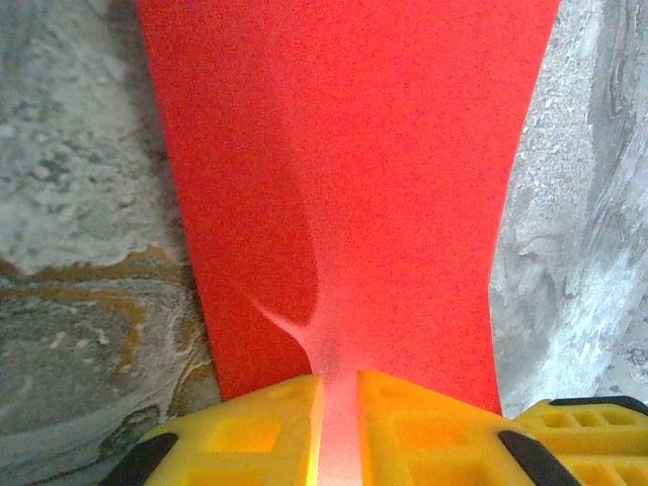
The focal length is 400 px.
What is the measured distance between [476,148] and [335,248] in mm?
50

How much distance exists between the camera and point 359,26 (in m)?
0.07

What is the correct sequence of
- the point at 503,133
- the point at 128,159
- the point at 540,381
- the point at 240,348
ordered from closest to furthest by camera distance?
1. the point at 128,159
2. the point at 240,348
3. the point at 503,133
4. the point at 540,381

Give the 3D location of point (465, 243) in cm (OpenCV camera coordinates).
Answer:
(3.9, 0.0, 11.4)

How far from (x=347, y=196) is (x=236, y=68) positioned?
1.27 inches

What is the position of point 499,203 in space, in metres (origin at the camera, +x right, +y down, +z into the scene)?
(0.051, -0.012, 0.119)

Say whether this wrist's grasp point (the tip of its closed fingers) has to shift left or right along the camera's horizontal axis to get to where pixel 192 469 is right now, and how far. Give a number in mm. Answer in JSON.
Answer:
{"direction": "left", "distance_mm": 21}

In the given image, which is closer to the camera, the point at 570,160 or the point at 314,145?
the point at 314,145

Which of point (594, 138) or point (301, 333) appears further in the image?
point (594, 138)

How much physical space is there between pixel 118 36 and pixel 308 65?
0.093 feet

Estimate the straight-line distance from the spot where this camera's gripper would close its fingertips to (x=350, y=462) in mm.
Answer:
34

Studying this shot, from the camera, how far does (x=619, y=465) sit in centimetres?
13.5

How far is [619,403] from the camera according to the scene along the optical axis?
0.17 meters

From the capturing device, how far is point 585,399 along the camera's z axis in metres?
0.18

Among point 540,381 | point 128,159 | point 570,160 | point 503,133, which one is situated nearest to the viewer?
point 128,159

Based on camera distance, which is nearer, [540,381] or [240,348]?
[240,348]

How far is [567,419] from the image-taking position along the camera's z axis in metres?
0.16

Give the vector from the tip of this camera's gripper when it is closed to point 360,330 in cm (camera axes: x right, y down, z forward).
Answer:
(0.6, -1.4, 0.2)

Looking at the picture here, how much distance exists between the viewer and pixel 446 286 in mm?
115

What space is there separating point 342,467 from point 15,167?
10.5 cm

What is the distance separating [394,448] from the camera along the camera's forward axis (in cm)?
5.9

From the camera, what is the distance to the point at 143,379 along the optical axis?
0.06 meters

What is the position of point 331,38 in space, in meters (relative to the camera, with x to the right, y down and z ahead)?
(0.000, -0.033, 0.064)

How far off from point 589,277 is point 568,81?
170 mm

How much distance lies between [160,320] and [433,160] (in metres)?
0.07

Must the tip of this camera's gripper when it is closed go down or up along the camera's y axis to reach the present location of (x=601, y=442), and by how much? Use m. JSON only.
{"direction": "down", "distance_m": 0.041}

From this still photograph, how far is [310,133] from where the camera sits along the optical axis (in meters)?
0.07
